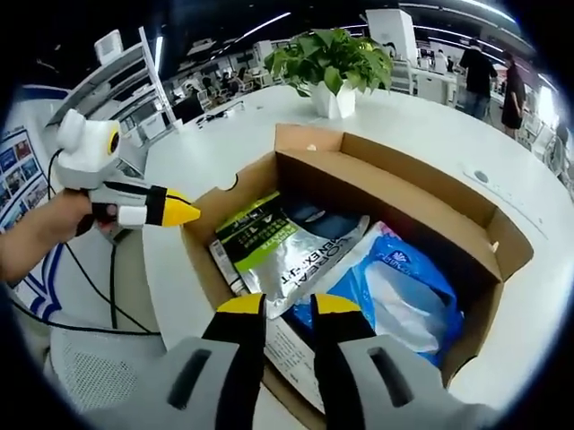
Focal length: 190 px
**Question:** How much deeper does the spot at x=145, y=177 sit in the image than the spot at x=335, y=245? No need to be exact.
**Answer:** 45 cm behind.

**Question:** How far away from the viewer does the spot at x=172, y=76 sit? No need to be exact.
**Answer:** Around 414 cm.

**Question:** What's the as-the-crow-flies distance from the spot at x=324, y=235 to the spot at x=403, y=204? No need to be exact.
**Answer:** Looks like 8 cm.

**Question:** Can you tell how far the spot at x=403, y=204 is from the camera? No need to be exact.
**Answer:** Roughly 14 cm.

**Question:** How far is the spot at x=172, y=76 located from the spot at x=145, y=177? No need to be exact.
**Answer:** Roughly 641 cm in a straight line.

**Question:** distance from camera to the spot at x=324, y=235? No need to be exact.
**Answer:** Somewhere near 18 cm.

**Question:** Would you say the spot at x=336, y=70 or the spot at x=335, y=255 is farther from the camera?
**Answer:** The spot at x=336, y=70 is farther.

